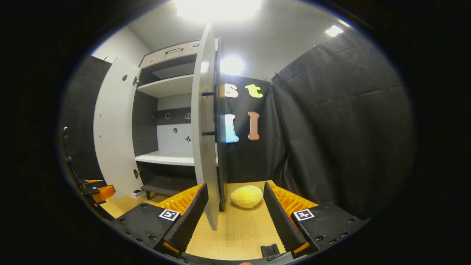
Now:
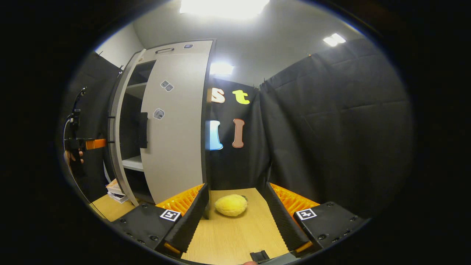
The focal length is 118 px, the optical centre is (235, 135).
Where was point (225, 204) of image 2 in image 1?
[240, 195]
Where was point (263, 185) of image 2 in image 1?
[279, 177]
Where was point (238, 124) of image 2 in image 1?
[253, 117]
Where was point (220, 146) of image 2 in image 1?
[236, 139]
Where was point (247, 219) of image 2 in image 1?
[262, 211]
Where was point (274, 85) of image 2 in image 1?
[285, 78]
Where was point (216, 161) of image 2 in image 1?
[233, 153]
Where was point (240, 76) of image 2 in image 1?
[251, 71]
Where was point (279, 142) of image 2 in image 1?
[294, 134]
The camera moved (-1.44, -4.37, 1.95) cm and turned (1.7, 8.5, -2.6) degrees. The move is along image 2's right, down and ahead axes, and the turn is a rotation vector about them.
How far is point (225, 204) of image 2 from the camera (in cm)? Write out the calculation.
Same point in image 1: (240, 195)
Lens distortion: too large to triangulate
Depth ≈ 54.3 cm
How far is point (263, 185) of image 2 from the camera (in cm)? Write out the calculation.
Same point in image 1: (279, 177)
Lens distortion: too large to triangulate
Depth ≈ 117.0 cm
